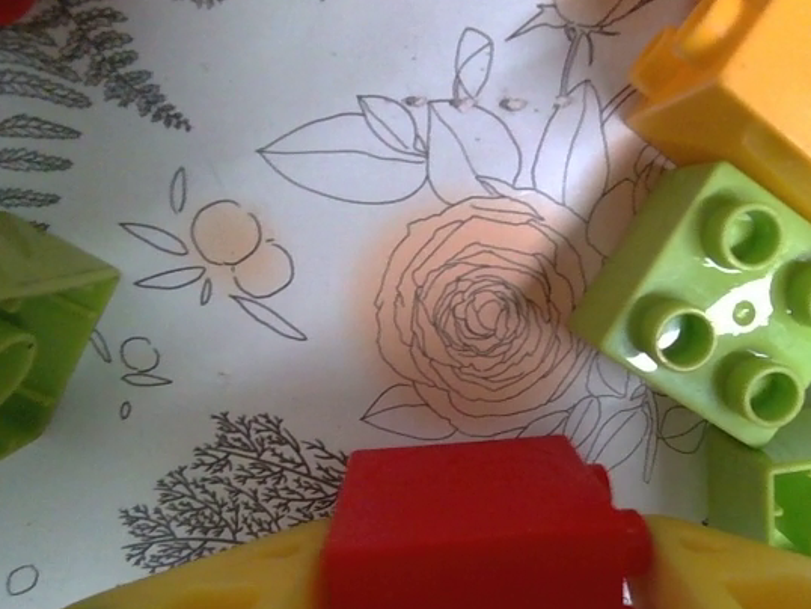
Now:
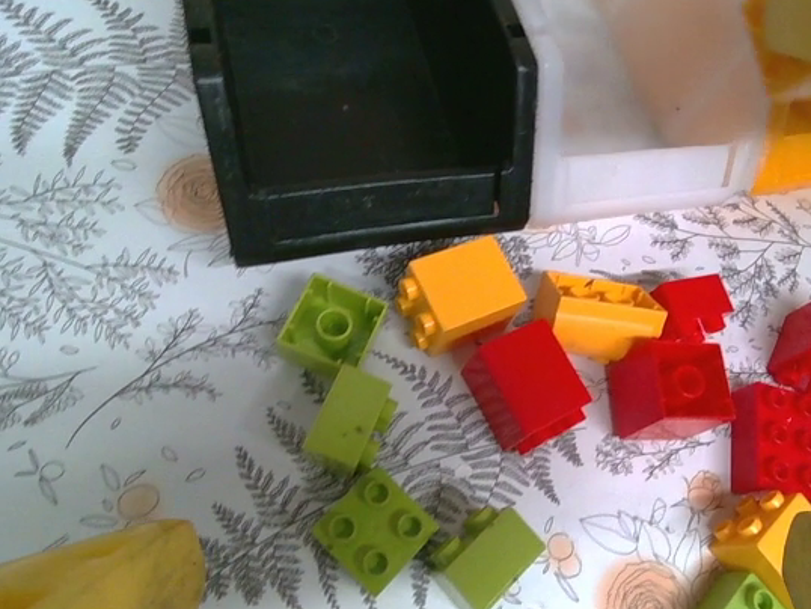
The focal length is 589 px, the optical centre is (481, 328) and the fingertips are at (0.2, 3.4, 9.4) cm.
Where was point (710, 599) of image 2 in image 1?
[637, 236]
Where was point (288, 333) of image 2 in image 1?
out of view
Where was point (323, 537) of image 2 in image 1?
out of view
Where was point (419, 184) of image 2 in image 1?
out of view
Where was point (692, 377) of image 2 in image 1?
out of view
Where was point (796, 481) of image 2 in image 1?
out of view
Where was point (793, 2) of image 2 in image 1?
out of view
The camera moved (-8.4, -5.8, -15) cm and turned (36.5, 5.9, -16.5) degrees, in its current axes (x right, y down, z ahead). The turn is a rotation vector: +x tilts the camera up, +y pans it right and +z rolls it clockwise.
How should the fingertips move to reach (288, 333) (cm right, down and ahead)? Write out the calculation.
Same point in image 1: out of view, so can't triangulate
Depth by eye ≈ 21.8 cm
Right of the camera = (x − centre x) × depth ÷ focal length = (288 − 481) × 21.8 ÷ 589 = -7.1 cm
Down from the camera = (y − centre y) × depth ÷ focal length = (333 − 328) × 21.8 ÷ 589 = 0.2 cm
From the fingertips = (right, down, depth) − fingertips = (-7.1, 0.2, 21.8) − (0.2, 3.4, 9.4) = (-7.3, -3.2, 12.4) cm
If I closed now, would that point be between the fingertips? no
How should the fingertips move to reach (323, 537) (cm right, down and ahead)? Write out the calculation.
Same point in image 1: out of view, so can't triangulate
Depth by eye ≈ 19.6 cm
Right of the camera = (x − centre x) × depth ÷ focal length = (323 − 481) × 19.6 ÷ 589 = -5.3 cm
Down from the camera = (y − centre y) × depth ÷ focal length = (537 − 328) × 19.6 ÷ 589 = 7.0 cm
From the fingertips = (right, down, depth) − fingertips = (-5.3, 7.0, 19.6) − (0.2, 3.4, 9.4) = (-5.5, 3.6, 10.2) cm
If I closed now, would that point be between the fingertips? no
